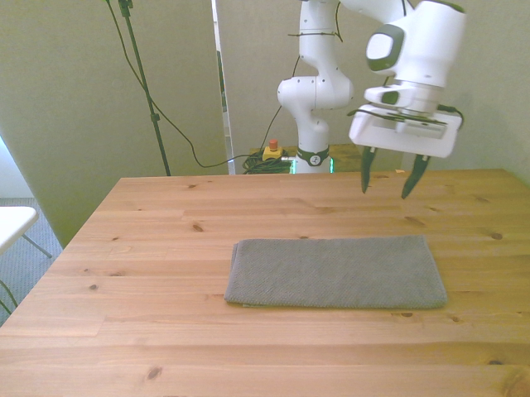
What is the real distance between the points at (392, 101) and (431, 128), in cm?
10.3
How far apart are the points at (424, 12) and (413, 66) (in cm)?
8.4
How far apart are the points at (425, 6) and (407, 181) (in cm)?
31.3
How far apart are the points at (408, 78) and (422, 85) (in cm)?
2.7
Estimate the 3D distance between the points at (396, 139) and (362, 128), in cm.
7.1
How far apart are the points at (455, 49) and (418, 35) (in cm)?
6.4
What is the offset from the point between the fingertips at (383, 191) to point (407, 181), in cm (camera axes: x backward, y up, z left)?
1.2, 2.0, -4.5
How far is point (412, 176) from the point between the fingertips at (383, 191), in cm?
6.2
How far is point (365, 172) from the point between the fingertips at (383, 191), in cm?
6.6
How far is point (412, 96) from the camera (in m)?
0.57
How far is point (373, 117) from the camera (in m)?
0.60
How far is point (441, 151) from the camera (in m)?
0.63
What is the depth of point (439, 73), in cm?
55.2
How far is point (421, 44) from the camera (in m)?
0.55
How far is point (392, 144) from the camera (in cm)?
62.2
